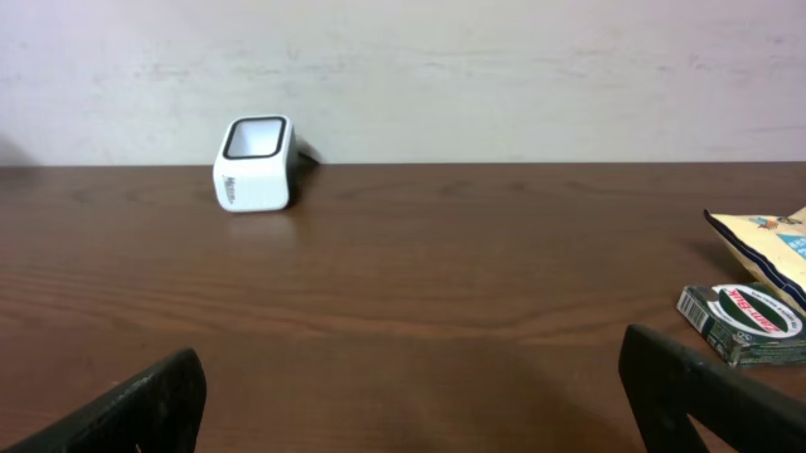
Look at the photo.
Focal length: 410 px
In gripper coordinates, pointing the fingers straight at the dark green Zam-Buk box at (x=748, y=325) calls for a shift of 244 millimeters right and 111 millimeters down.
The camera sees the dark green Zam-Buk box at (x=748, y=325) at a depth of 284 millimeters.
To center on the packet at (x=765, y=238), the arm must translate right.
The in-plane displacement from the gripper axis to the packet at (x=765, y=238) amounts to 301 millimeters right and 78 millimeters down.
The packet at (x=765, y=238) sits 334 millimeters from the camera.
